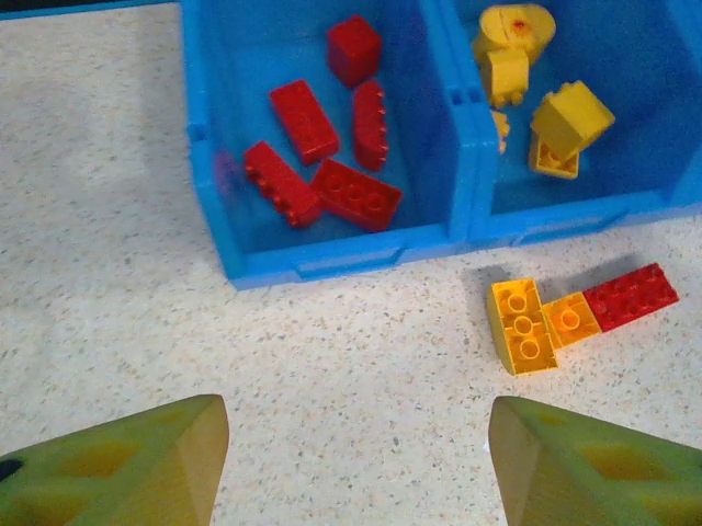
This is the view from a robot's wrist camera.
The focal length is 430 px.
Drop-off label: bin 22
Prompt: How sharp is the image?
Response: Slightly soft and grainy

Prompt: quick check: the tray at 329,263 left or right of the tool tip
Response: Confirmed: left.

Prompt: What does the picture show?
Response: Two blue bins holding red and yellow toy bricks sit on a speckled surface, with a few more bricks outside them and gripper fingers in the foreground.

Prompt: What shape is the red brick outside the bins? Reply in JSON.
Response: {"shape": "rectangular"}

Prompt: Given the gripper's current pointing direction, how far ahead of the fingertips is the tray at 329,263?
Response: 17.4 cm in the pointing direction.

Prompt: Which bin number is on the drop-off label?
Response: The drop-off label says bin 22.

